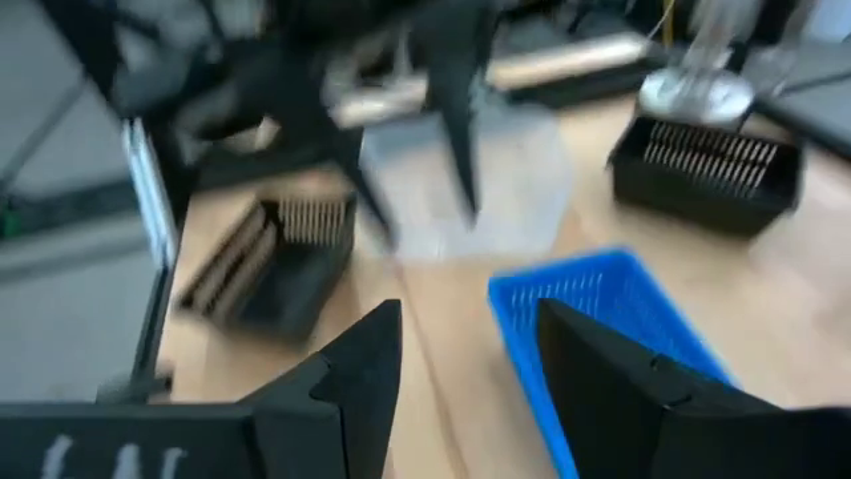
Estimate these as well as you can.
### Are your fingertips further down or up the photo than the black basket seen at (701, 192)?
down

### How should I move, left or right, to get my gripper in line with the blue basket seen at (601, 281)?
right

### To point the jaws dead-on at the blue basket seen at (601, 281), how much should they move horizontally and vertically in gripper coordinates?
right by 12.4 cm and down by 9.1 cm

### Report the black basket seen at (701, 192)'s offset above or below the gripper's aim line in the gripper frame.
down by 3.6 cm

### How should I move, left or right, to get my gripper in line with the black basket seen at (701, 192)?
right

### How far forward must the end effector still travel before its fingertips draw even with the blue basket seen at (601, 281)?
roughly 20.6 cm

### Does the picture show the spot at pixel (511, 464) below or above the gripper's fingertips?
below

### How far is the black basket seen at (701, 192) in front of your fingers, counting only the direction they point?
roughly 27.3 cm

